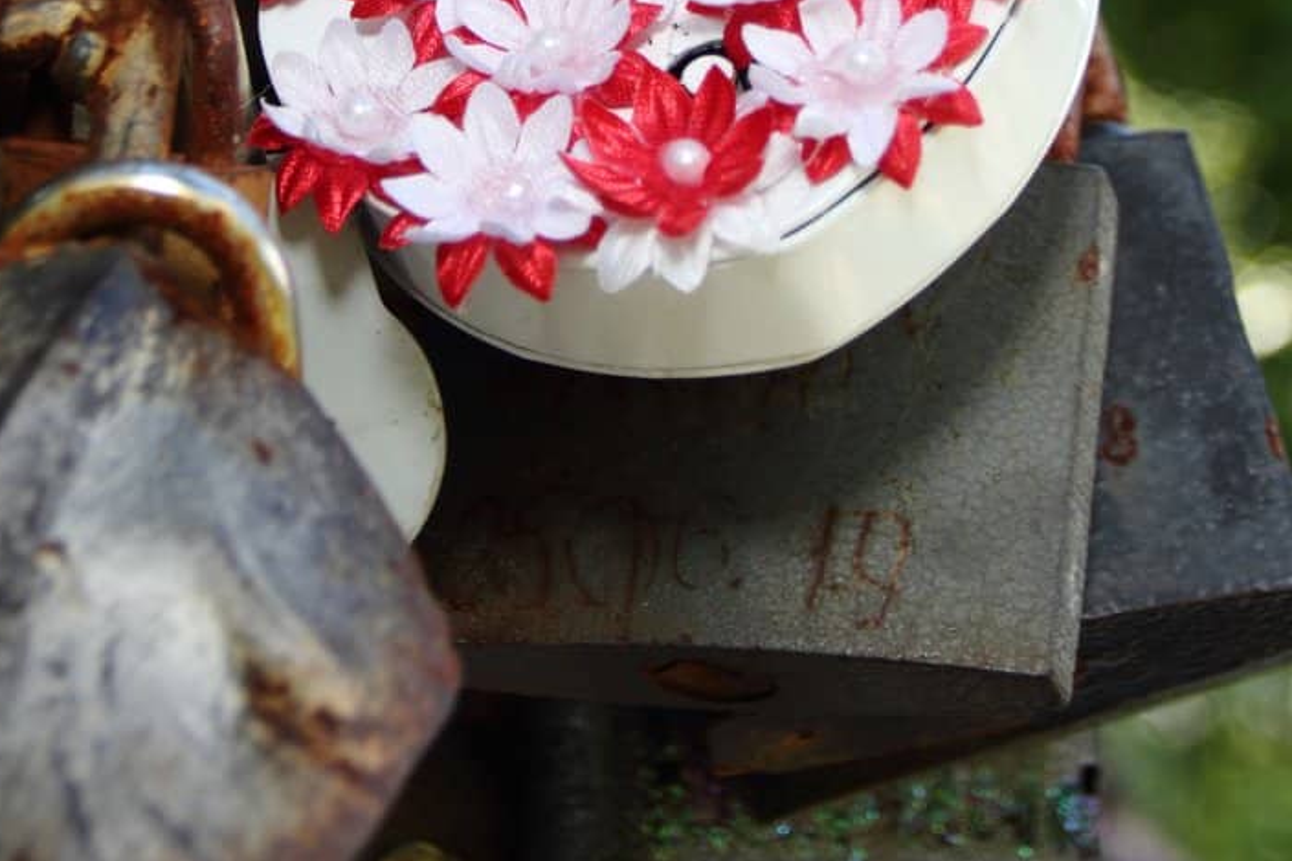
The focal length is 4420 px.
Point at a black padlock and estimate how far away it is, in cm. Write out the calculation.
Pixel: (795, 502)
Opposite edges: (437, 590), (1089, 426)
Size in pixels = √((1089 − 437)² + (590 − 426)²) = 672 px
Physical size ≈ 6.7 cm
Depth = focal length × physical size / size in pixels = 4420 × 6.7 / 672 = 44.1 cm
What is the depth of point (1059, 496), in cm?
43.6
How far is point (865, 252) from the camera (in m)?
0.42
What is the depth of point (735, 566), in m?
0.44
